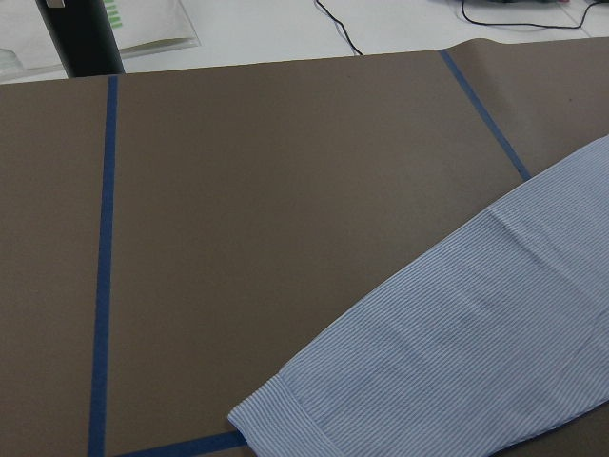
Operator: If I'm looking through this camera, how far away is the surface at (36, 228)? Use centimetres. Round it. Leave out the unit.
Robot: 37
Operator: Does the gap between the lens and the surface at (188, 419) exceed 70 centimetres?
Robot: no
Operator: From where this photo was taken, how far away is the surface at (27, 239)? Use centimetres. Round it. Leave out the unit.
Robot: 36
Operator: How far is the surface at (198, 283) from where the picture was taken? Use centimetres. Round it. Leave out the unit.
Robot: 35
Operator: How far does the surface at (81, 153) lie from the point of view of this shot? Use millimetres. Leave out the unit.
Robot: 418
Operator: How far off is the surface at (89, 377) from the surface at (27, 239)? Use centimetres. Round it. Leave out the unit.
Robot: 14
